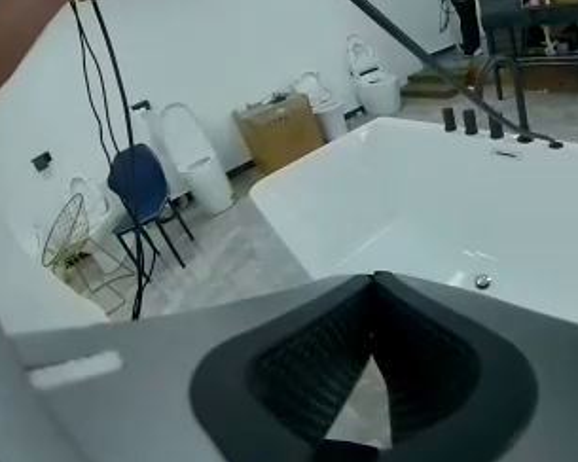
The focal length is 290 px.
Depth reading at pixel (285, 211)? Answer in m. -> Approximately 1.20 m.
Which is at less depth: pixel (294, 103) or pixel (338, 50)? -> Pixel (294, 103) sits closer.
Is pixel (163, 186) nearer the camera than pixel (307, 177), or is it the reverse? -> Closer: pixel (307, 177)
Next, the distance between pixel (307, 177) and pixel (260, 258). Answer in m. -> Approximately 0.79 m.
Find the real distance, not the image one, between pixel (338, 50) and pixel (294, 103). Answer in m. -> They're about 1.35 m apart.
